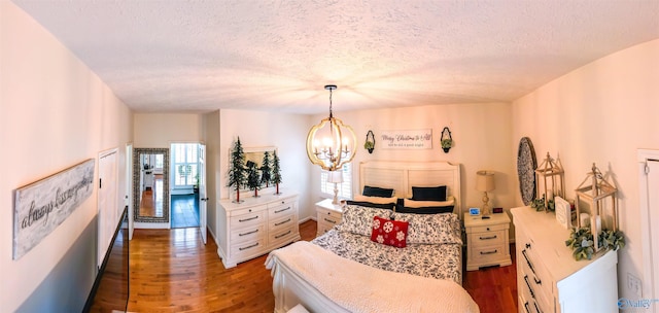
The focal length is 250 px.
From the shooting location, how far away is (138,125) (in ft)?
16.6

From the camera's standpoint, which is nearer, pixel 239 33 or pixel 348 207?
pixel 239 33

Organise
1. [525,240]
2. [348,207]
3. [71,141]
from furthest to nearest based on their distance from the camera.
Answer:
[348,207], [525,240], [71,141]

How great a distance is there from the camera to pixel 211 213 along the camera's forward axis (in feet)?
16.1

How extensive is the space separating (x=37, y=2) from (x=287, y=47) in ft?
3.43

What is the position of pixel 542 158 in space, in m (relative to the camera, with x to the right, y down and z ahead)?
(2.31, 0.02, 2.71)

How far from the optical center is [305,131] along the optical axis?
217 inches

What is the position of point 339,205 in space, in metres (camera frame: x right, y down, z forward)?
(0.17, 0.87, 4.45)

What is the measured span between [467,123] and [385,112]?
4.38ft

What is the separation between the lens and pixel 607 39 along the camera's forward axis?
4.53ft

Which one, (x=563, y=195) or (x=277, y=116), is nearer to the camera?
(x=563, y=195)

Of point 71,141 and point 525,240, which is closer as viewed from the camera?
point 71,141

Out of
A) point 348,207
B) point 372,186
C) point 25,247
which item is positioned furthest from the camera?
point 372,186

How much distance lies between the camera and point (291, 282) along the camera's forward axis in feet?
7.97

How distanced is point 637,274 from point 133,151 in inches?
269

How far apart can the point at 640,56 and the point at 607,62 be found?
0.24 m

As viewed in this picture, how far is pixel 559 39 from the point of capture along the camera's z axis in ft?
4.57

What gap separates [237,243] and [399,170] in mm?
2869

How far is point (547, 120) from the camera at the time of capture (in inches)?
99.3

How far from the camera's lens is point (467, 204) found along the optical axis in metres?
4.02

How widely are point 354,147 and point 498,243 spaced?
8.49ft

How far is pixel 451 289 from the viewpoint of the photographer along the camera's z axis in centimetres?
199

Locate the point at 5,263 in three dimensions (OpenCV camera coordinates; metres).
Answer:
(-1.31, 0.43, 1.01)
